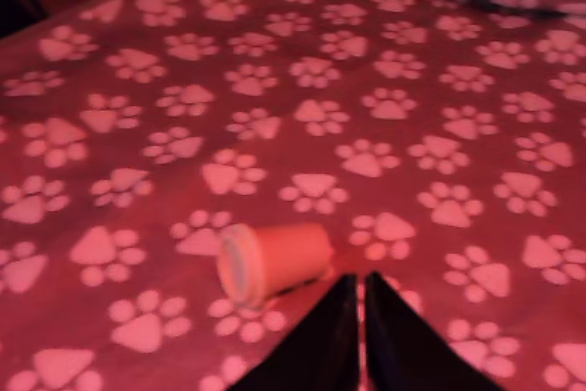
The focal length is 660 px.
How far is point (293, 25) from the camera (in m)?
0.468
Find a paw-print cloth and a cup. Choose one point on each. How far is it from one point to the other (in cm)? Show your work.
Paw-print cloth: pixel (520, 130), depth ~ 39.5 cm
Cup: pixel (263, 260), depth ~ 27.5 cm
Offset across the image ~ 15.1 cm
Depth offset = 39.5 - 27.5 = 12.0 cm
Straight-line distance = sqrt(offset across the image**2 + depth offset**2) = sqrt(15.1**2 + 12.0**2) = 19.3 cm
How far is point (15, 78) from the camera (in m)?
0.390
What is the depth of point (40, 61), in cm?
40.4
